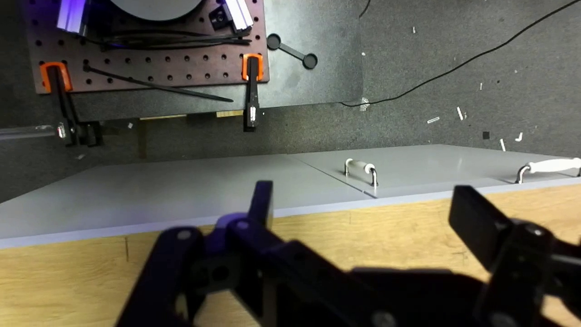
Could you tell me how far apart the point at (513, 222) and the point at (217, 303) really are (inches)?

12.7 inches or so.

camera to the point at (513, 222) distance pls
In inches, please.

The camera is 4.9 inches from the point at (513, 222).

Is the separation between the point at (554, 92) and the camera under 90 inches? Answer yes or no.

yes

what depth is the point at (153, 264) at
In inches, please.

It's roughly 3.7 inches from the lens.

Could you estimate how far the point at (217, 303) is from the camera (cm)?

The point at (217, 303) sits about 36.8 centimetres away.

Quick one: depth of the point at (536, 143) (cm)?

About 151.9 centimetres.

